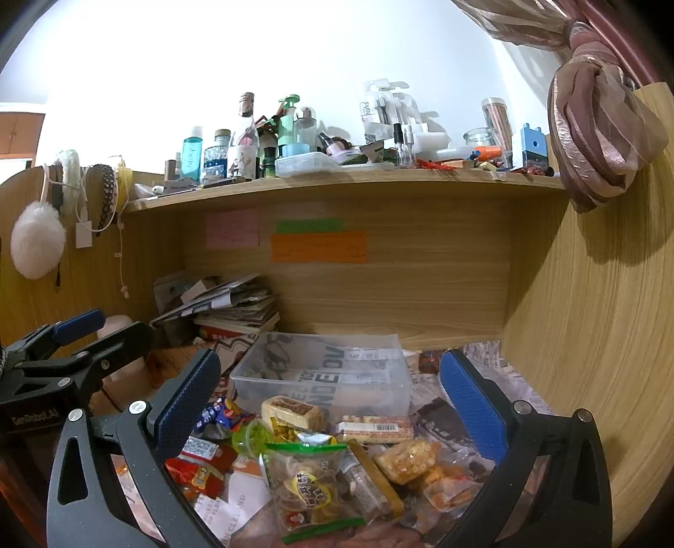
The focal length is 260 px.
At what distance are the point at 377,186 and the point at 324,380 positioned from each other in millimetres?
336

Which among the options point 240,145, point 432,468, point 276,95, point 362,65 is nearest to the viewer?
point 432,468

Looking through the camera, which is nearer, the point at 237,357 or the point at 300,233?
the point at 237,357

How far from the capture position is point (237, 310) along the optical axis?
0.480 meters

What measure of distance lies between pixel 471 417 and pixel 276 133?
0.522 metres

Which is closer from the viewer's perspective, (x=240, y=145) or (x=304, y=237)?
(x=240, y=145)

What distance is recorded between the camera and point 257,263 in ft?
1.876

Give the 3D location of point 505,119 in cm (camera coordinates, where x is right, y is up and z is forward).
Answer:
(32.9, 29.9, 33.7)

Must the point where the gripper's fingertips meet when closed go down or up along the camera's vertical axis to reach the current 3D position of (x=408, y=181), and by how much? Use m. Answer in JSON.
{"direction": "up", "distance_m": 0.150}

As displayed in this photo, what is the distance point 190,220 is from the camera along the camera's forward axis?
58.3cm

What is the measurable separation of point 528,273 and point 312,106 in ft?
1.836

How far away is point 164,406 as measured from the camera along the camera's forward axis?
6.3 centimetres

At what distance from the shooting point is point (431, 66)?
0.406m

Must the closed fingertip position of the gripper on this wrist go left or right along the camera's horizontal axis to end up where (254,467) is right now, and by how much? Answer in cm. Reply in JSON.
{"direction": "left", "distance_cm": 9.3}

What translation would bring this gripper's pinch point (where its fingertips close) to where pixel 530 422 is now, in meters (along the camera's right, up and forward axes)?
(0.057, -0.005, -0.079)

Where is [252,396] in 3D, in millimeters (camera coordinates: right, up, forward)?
(-114, -170, 342)

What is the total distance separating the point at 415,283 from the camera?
0.511 meters

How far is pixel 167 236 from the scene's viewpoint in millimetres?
539

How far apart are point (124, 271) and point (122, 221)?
103 mm

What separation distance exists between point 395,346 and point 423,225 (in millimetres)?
239

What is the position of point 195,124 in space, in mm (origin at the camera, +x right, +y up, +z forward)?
(-366, 420, 546)

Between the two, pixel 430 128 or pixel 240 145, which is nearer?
pixel 240 145

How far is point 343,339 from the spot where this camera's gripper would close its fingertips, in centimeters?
34.7

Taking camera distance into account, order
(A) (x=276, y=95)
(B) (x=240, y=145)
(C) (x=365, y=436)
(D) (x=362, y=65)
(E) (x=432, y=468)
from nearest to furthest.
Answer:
1. (E) (x=432, y=468)
2. (C) (x=365, y=436)
3. (B) (x=240, y=145)
4. (D) (x=362, y=65)
5. (A) (x=276, y=95)

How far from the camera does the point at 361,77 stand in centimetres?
44.8

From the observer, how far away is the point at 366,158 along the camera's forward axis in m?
0.305

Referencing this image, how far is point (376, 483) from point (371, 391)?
0.135m
